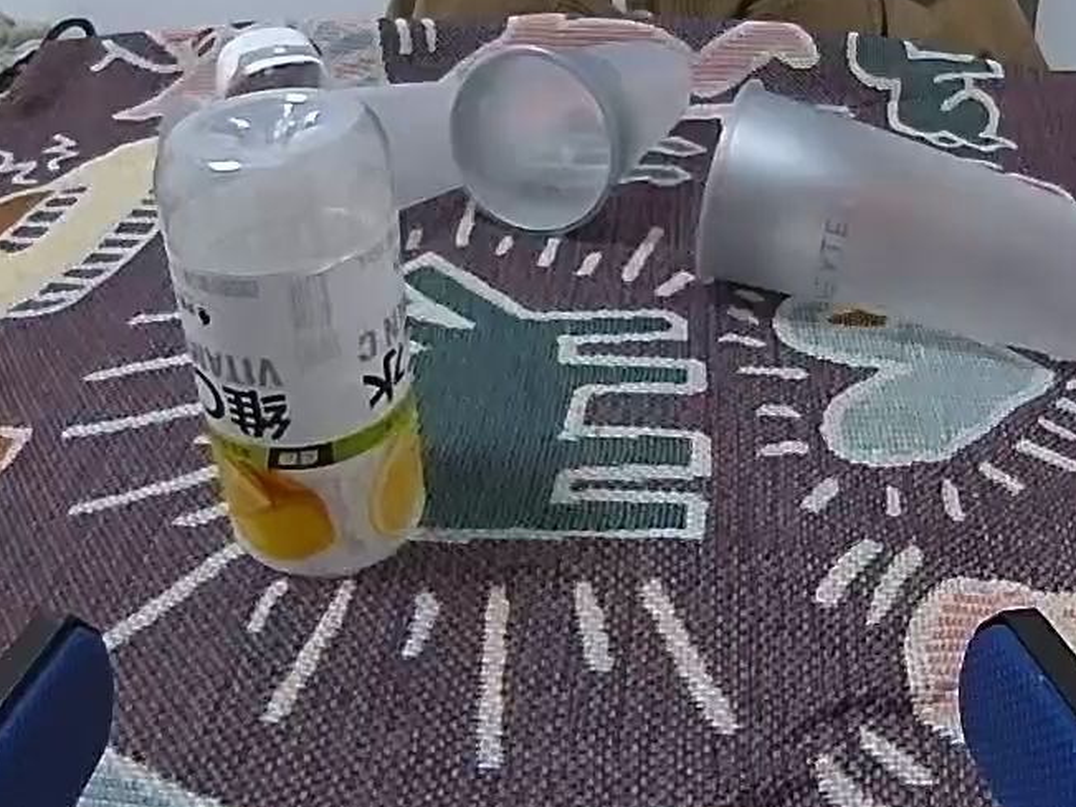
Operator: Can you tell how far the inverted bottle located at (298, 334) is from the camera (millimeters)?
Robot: The distance between the lens and the inverted bottle located at (298, 334) is 245 mm.
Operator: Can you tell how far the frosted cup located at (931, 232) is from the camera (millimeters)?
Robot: The distance between the lens and the frosted cup located at (931, 232) is 364 mm.
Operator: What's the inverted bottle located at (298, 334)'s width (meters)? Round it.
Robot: The real-world width of the inverted bottle located at (298, 334) is close to 0.06 m.
